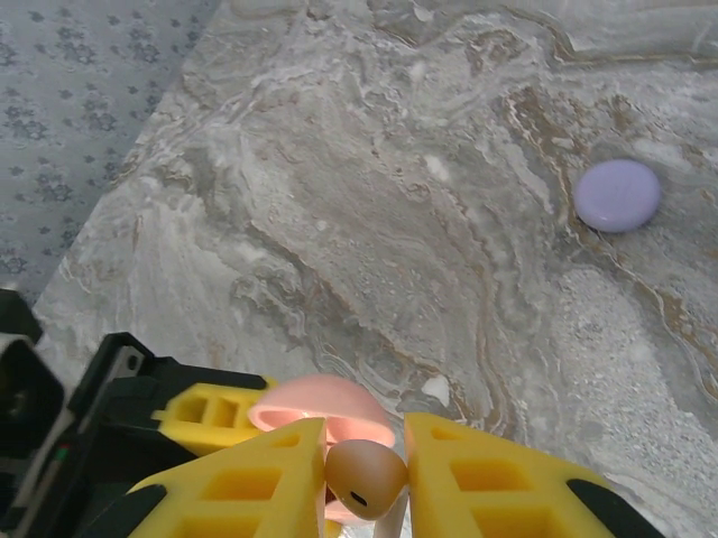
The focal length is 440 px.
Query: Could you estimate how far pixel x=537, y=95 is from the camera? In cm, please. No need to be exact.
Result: Roughly 34 cm.
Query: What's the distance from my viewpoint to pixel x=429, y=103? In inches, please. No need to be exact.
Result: Roughly 15 in.
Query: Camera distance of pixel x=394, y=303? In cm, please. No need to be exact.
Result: Roughly 34 cm.
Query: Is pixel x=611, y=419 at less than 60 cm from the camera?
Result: Yes.
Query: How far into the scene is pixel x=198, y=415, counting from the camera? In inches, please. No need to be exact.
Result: Roughly 6 in.
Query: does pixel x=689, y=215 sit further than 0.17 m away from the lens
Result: Yes.
